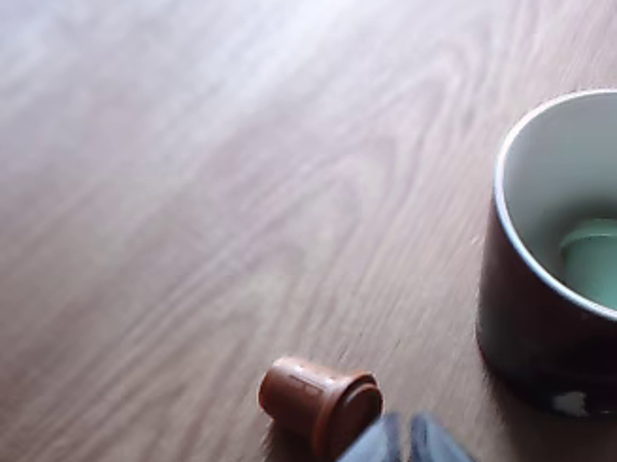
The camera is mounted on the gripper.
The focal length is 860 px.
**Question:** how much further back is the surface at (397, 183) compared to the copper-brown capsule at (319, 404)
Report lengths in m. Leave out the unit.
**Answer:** 0.079

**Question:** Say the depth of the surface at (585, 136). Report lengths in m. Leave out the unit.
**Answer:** 0.267

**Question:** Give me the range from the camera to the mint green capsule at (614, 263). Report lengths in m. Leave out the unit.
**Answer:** 0.270

